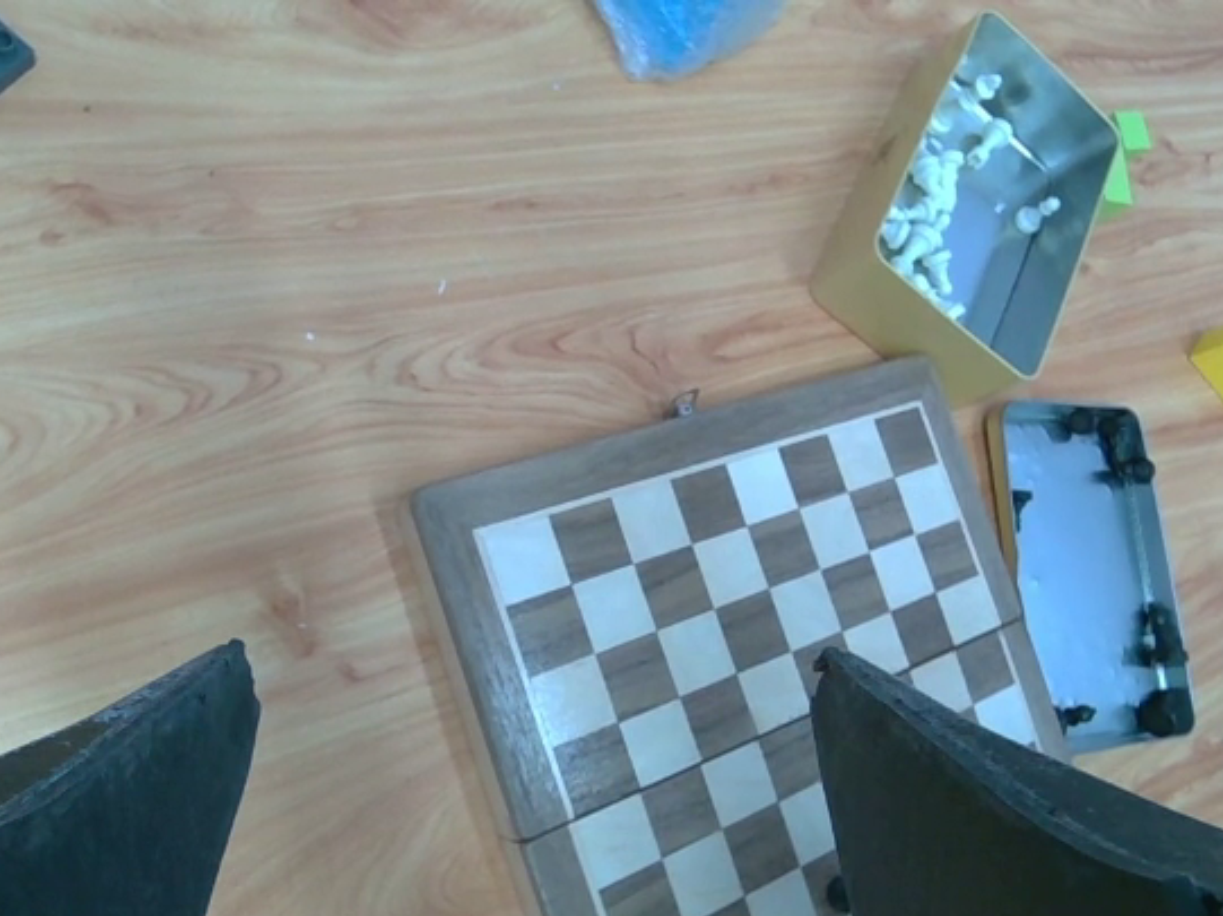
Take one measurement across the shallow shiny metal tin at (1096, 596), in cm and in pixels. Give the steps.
True span ≈ 19.5 cm
Endpoints: (1061, 404), (1123, 745)
Span in pixels = √((1123 − 1061)² + (745 − 404)²) = 347 px
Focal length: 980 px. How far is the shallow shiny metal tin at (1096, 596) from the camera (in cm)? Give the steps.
Depth = focal length × true span / span in pixels = 980 × 19.5 / 347 = 55.1 cm
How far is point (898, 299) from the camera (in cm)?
48.0
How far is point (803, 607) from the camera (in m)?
0.445
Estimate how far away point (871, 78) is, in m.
0.554
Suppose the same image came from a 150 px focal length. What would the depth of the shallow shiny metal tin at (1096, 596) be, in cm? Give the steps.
Depth = focal length × true span / span in pixels = 150 × 19.5 / 347 = 8.4 cm
